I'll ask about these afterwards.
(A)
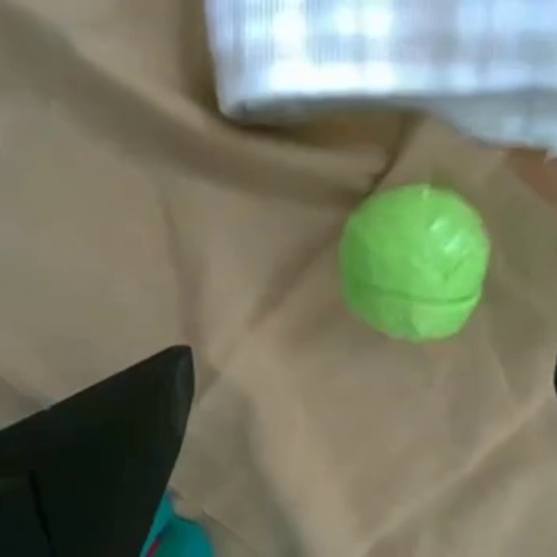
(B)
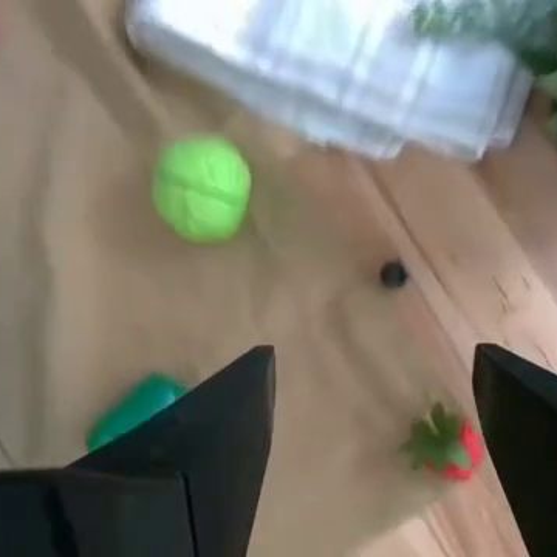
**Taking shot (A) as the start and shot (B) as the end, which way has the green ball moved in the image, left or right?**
left

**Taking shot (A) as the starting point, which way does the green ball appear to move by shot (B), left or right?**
left

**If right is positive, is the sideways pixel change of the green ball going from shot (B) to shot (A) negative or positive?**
positive

